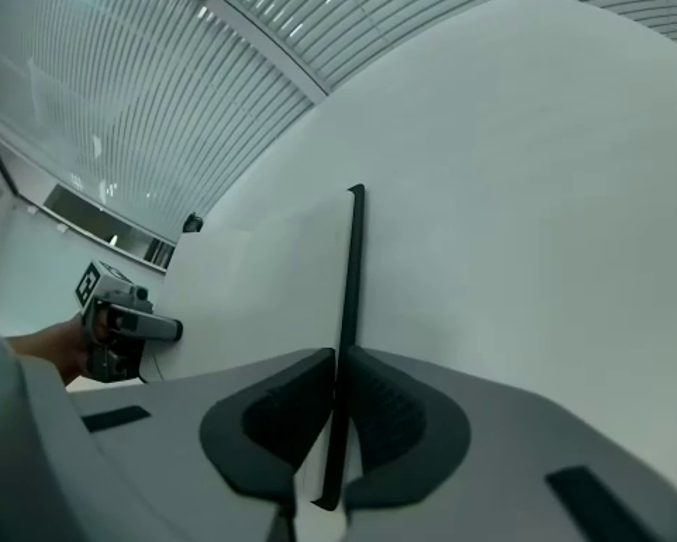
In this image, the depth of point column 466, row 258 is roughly 11.0 centimeters.
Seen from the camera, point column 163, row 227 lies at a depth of 90.0 centimeters.
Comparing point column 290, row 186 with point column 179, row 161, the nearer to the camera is point column 290, row 186.
